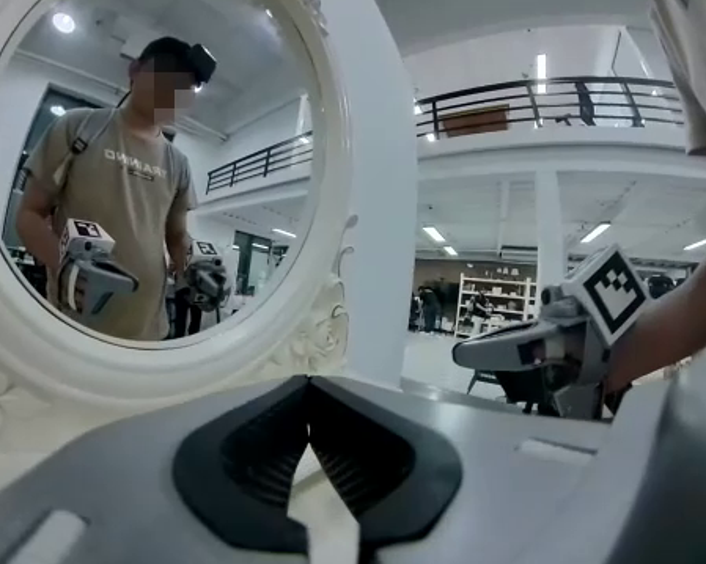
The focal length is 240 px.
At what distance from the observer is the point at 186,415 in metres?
0.063

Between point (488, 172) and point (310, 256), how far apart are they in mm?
2996

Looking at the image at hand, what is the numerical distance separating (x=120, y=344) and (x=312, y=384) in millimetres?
207

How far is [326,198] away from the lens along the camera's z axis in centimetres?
39.5

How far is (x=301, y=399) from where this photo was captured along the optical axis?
98 mm

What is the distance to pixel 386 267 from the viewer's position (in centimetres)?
72.7

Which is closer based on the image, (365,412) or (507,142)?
(365,412)

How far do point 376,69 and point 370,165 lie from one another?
0.381m

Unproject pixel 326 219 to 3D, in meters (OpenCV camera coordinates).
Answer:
(-0.044, -0.107, 0.391)

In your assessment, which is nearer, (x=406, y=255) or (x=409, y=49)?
(x=406, y=255)

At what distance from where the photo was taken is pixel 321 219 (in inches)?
15.28

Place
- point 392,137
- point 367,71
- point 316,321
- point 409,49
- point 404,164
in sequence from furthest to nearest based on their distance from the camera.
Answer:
1. point 409,49
2. point 404,164
3. point 392,137
4. point 367,71
5. point 316,321

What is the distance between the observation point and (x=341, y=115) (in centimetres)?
38.9

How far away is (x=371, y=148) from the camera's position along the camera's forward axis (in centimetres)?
58.9

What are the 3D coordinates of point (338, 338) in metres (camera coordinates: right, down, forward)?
(-0.026, 0.110, 0.456)

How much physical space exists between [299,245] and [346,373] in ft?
1.040

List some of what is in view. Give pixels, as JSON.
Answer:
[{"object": "mirror", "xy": [150, 146]}]

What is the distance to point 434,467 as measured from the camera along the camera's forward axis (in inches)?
2.01
